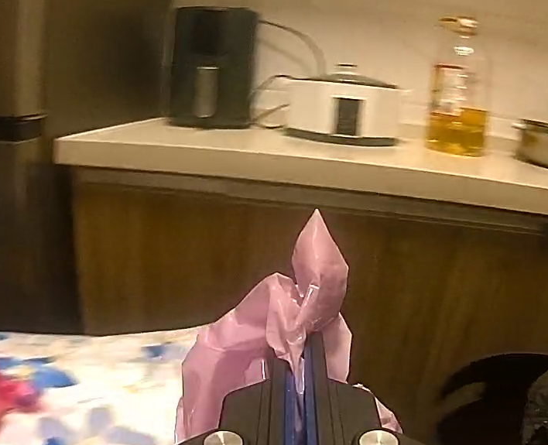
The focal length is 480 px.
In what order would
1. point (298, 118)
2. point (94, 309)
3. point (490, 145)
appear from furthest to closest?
1. point (490, 145)
2. point (298, 118)
3. point (94, 309)

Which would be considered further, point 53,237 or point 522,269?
point 53,237

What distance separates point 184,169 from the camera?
84.2 cm

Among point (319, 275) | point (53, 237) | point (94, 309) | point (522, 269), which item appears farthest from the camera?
point (94, 309)

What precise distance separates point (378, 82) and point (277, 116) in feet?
1.055

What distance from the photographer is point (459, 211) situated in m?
0.805

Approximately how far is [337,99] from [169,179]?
401 millimetres

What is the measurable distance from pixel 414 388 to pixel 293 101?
0.684 metres

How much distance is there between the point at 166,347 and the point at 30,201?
46.3cm

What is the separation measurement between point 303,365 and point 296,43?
128.2 centimetres

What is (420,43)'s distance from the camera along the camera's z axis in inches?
48.89

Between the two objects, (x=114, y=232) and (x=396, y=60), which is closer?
(x=114, y=232)

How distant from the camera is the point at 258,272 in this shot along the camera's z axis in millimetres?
888

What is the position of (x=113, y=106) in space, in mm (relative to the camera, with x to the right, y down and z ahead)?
(-384, -277, 1074)

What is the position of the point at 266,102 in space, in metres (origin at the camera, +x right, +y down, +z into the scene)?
(-0.022, -0.327, 1.279)

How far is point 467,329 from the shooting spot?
33.78 inches

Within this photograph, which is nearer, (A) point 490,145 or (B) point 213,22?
(B) point 213,22

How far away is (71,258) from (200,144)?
37.8 centimetres

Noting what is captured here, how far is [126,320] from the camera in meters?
0.968

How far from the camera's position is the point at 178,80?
43.48 inches

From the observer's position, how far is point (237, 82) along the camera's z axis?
1132 millimetres

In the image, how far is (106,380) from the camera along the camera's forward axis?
17.16 inches

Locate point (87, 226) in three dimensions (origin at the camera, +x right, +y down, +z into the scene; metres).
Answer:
(-0.380, 0.006, 0.920)
